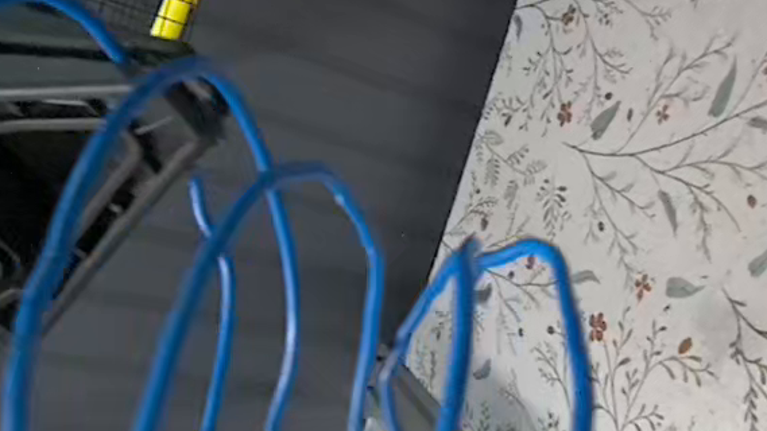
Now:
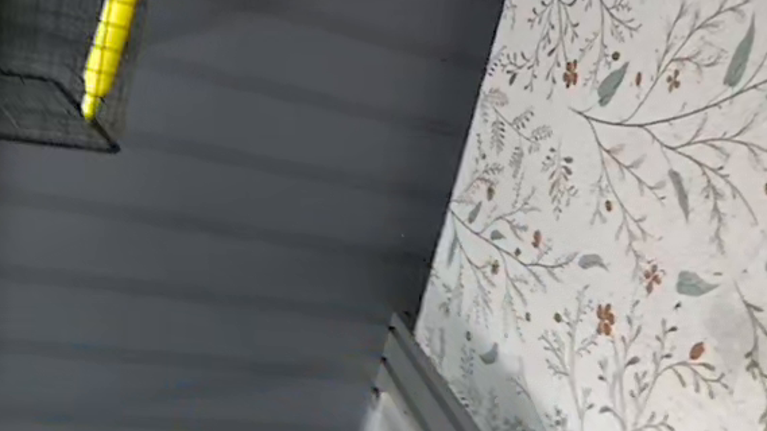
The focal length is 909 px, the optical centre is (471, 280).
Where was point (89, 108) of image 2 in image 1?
hidden
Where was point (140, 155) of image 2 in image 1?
hidden
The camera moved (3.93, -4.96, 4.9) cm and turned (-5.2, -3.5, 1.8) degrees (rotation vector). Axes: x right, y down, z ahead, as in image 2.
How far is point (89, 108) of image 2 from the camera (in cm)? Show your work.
Match in image 1: hidden, so can't triangulate
Estimated depth ≈ 54.7 cm
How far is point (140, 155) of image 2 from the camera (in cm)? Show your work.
Match in image 1: hidden, so can't triangulate
Estimated depth ≈ 68.6 cm
